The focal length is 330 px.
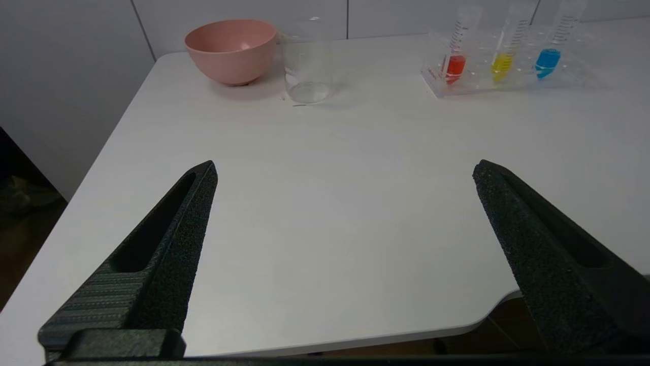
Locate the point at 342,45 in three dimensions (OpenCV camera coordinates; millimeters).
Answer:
(41, -263, 636)

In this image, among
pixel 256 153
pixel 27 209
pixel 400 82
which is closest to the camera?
pixel 256 153

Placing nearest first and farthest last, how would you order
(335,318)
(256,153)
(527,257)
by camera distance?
(527,257), (335,318), (256,153)

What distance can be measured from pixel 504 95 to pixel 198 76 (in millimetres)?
506

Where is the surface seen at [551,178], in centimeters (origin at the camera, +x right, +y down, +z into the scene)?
(26.5, -0.3, 37.5)

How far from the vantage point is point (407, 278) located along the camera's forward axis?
0.30m

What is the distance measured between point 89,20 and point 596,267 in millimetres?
811

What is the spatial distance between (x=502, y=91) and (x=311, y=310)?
0.44 meters

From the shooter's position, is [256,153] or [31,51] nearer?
[256,153]

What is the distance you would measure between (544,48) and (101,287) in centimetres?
61.0

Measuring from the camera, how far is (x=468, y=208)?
34.9cm

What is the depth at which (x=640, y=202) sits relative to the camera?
0.34 meters

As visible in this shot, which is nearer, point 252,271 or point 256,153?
point 252,271

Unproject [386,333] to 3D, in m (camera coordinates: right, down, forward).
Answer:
(0.052, 0.123, 0.262)

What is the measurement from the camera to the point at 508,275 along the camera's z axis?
293 millimetres

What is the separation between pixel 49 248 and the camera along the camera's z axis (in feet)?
1.10

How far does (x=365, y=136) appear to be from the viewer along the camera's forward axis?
0.44 meters

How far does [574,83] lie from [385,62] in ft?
0.98

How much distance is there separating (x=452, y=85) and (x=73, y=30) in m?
0.71

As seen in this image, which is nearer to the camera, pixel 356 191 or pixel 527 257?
pixel 527 257

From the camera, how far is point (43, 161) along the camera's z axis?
85.9 cm

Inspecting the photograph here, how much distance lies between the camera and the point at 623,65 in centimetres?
54.0

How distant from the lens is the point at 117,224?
1.161ft
